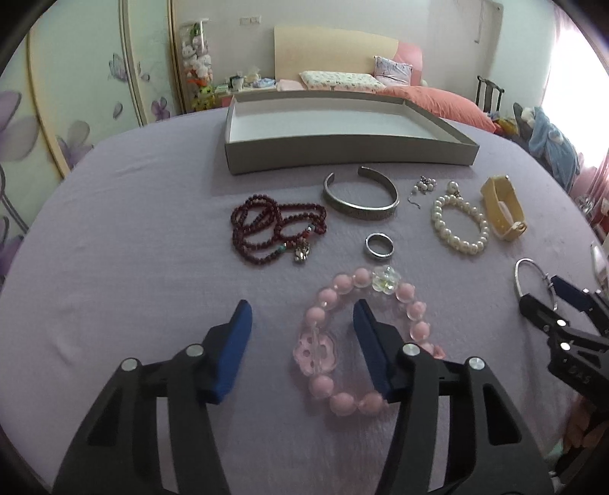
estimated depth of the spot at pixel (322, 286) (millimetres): 139
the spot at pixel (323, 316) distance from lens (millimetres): 121
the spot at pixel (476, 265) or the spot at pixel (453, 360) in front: spot at pixel (453, 360)
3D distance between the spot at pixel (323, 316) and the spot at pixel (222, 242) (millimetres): 88
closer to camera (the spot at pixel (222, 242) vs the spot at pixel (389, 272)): spot at pixel (389, 272)
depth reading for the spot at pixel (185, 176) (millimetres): 214
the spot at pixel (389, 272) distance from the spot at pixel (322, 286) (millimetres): 42
